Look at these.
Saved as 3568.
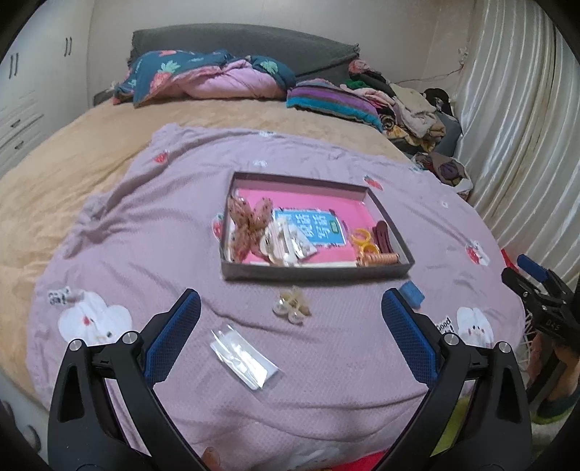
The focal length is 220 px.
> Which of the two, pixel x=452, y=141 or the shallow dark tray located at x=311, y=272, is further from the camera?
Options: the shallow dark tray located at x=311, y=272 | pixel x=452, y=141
pixel x=452, y=141
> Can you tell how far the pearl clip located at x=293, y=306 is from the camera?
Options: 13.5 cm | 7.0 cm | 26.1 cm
26.1 cm
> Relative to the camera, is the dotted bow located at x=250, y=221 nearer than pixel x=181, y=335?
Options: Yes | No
No
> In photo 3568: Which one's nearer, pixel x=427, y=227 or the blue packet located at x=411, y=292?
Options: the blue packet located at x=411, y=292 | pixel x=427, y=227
the blue packet located at x=411, y=292
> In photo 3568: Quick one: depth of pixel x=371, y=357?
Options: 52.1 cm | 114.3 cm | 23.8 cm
23.8 cm
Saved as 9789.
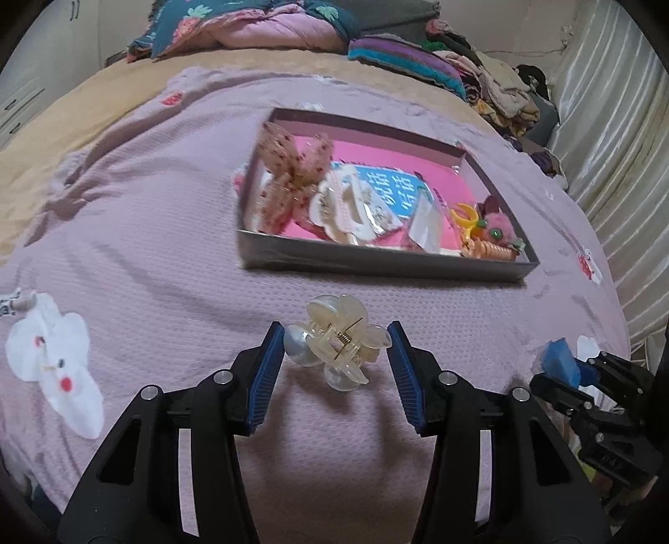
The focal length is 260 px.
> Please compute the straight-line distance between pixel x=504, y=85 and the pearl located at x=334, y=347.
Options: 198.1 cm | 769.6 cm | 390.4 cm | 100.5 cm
198.1 cm
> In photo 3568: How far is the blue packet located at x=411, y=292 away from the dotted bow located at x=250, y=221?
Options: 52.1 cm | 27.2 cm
27.2 cm
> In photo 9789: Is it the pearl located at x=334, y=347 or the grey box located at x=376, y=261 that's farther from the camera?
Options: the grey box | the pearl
the grey box
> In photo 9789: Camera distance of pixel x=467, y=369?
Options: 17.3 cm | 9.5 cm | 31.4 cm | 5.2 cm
17.3 cm
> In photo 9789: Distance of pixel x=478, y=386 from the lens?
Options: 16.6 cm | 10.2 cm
16.6 cm
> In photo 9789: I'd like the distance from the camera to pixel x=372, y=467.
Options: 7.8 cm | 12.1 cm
12.1 cm
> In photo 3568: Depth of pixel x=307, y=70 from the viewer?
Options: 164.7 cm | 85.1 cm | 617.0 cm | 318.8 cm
164.7 cm
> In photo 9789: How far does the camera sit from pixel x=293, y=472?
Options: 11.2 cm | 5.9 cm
11.2 cm
